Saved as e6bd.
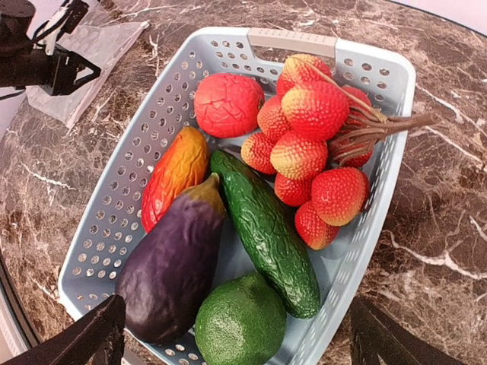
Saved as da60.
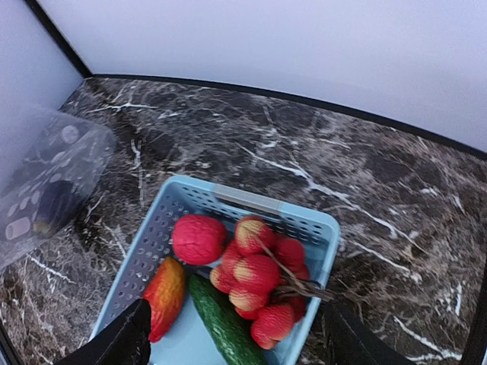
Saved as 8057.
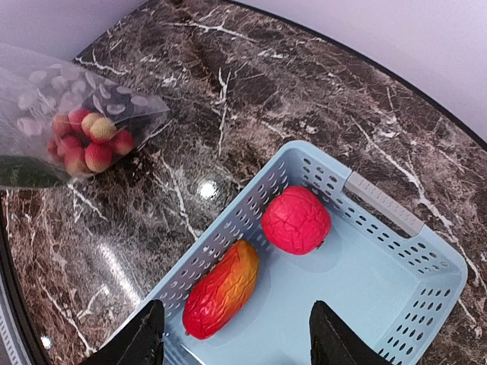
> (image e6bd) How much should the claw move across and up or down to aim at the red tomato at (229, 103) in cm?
Left: 0.7 cm; up: 5.5 cm.
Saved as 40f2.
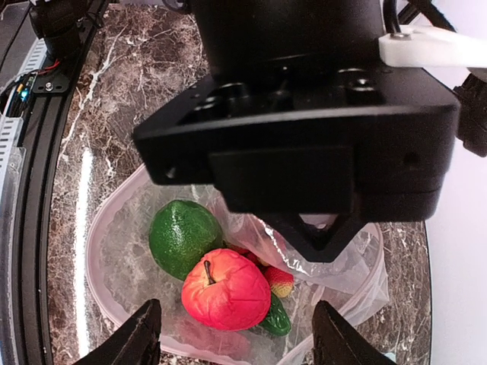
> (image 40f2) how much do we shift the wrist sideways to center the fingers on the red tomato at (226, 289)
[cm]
Left: 0.8 cm.
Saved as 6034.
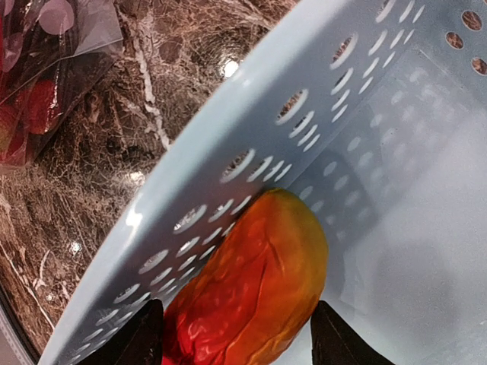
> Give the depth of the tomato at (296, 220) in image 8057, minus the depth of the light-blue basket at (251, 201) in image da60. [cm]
-4.2 cm.
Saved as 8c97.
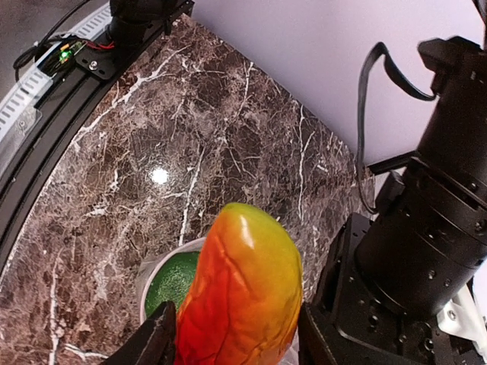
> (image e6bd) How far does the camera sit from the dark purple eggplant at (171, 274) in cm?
17.4 cm.
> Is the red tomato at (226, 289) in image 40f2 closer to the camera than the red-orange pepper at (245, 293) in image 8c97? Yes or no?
No.
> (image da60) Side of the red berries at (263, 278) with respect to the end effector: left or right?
Right.
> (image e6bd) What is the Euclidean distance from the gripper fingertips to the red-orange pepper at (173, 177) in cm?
15.5 cm.
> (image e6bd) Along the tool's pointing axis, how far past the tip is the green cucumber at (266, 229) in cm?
9.5 cm.
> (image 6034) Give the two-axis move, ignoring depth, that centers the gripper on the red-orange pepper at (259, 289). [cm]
Right: 0.7 cm; up: 2.5 cm.
